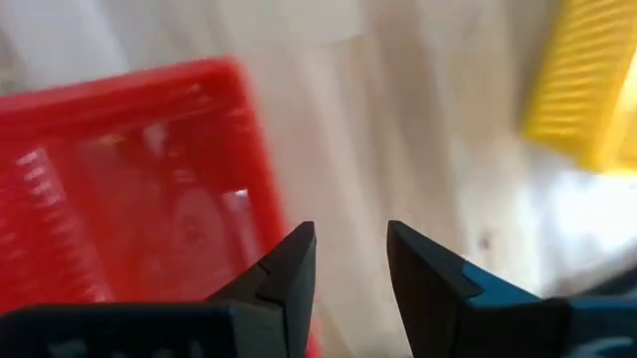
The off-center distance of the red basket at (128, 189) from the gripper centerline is 11.8 cm to the left.
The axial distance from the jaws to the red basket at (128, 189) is 6.9 cm.
